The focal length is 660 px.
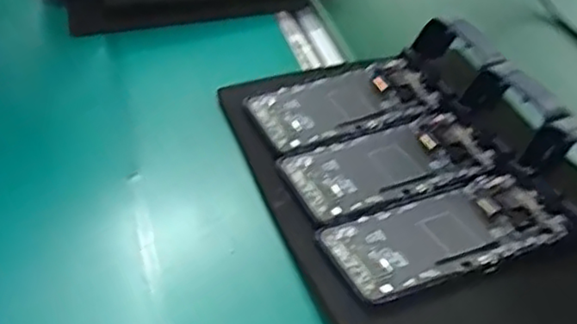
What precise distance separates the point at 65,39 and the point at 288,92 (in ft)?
0.836

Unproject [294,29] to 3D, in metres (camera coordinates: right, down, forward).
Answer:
(0.006, -0.139, 0.712)

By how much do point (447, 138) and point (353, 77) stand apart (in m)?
0.111

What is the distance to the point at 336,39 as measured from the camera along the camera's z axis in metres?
0.749

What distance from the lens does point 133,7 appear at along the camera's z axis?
2.268ft

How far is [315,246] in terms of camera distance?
0.469 meters

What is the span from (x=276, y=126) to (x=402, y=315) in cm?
20.9

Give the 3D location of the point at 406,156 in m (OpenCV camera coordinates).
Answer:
(0.093, -0.004, 0.534)

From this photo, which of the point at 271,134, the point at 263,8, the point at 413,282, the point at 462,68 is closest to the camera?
the point at 413,282

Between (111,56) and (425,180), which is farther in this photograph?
(111,56)

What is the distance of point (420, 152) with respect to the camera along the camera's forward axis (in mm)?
536

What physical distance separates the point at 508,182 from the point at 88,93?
1.398 feet

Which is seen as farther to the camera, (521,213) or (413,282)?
(521,213)

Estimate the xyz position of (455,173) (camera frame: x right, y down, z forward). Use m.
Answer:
(0.128, 0.009, 0.518)

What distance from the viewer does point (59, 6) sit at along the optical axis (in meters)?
0.683

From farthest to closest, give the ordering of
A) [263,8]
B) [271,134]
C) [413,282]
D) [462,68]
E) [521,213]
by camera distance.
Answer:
[263,8] → [462,68] → [271,134] → [521,213] → [413,282]

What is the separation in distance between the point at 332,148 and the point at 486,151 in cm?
12.0

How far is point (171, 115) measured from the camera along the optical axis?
67.9cm

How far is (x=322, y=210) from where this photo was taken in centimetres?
48.3

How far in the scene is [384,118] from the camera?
572 millimetres

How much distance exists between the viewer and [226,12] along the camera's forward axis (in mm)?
725

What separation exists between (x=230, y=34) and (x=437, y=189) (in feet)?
1.013

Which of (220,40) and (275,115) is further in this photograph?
(220,40)
